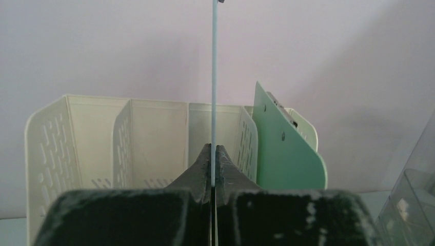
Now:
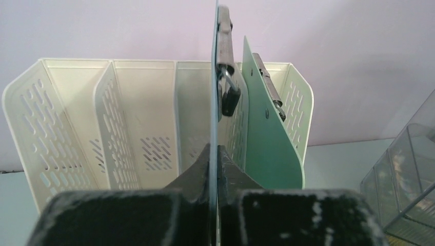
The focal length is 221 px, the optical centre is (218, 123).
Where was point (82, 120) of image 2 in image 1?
[89, 156]
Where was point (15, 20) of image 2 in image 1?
[46, 63]
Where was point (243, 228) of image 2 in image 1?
on the gripper
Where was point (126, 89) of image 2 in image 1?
[138, 126]
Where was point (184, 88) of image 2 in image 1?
[194, 128]
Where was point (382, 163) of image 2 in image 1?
[387, 212]
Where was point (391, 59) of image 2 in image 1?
[377, 112]
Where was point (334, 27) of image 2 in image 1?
[325, 83]
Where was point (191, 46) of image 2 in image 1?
[199, 93]
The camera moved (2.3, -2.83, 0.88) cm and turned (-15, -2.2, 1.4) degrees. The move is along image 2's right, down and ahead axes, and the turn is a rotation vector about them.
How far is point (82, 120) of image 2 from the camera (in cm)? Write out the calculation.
In image 1: (89, 156)
Lens distortion: small
Corrected for the turn = (89, 156) rotated by (15, 2.2, -1.4) degrees = (101, 101)
Shift in x = 101 - 82 = 19 px
Pixels from centre = 101 - 218 = -117 px
Depth = (focal length * move right - pixels from centre * move ahead) / shift = (221 * 2.3 - (-117) * 0.88) / 19 = (508.3 - (-102.96)) / 19 = 611.26 / 19 = 32.2 cm
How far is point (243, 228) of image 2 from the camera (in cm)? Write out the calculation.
In image 1: it moves with the camera, so can't triangulate
Depth: about 3.1 cm
